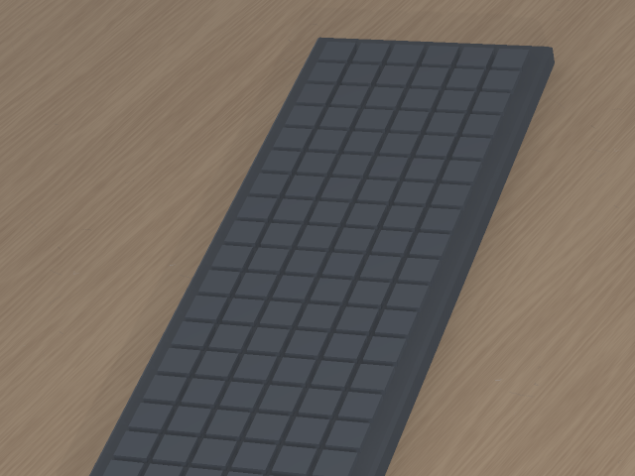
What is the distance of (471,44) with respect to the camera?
1.442 m

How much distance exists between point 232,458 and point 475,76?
28.9 centimetres

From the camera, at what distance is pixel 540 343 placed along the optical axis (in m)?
1.269

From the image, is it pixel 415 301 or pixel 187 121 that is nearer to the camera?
pixel 415 301

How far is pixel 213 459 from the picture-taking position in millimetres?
1220

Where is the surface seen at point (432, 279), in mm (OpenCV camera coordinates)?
(54, 19, 1293)

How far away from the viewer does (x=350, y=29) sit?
149.8 cm

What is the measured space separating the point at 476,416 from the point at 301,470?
0.088m

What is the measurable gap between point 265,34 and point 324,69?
7.8cm

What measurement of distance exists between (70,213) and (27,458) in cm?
18.3

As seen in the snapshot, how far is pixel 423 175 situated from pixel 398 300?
0.096 metres

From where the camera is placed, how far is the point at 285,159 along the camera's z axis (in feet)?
4.548

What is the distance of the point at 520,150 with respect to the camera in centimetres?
138.7

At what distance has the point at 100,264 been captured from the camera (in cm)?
137.3

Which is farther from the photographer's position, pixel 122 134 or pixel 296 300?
pixel 122 134

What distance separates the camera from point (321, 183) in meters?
1.365

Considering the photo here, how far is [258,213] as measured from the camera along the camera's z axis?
4.444 ft

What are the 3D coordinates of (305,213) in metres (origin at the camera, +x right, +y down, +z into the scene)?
(-0.006, -0.012, 1.348)

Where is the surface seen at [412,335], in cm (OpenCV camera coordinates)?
(4.4, 4.5, 126.7)

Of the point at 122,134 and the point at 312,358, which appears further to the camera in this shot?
the point at 122,134

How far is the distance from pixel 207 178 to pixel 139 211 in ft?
0.133
